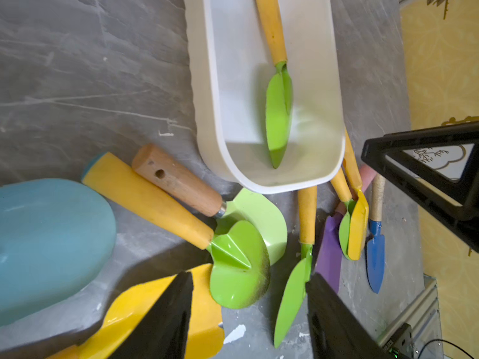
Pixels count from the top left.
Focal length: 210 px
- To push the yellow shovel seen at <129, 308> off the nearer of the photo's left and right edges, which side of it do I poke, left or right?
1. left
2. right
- 2
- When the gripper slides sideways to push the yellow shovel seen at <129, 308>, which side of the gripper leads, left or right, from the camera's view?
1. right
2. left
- 2
